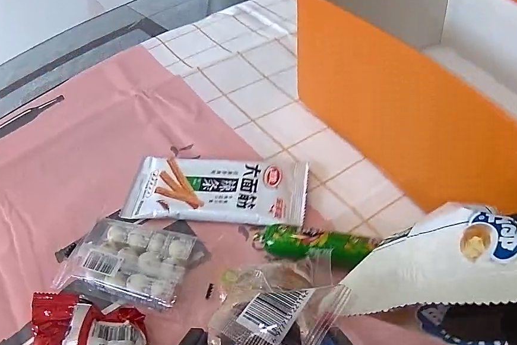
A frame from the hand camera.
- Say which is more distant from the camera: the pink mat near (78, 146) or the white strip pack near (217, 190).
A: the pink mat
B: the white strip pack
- A: the pink mat
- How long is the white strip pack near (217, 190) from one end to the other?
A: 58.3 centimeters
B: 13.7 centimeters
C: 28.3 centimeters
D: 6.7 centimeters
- B: 13.7 centimeters
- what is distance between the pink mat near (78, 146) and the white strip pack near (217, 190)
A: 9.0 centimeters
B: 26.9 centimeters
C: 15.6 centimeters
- C: 15.6 centimeters
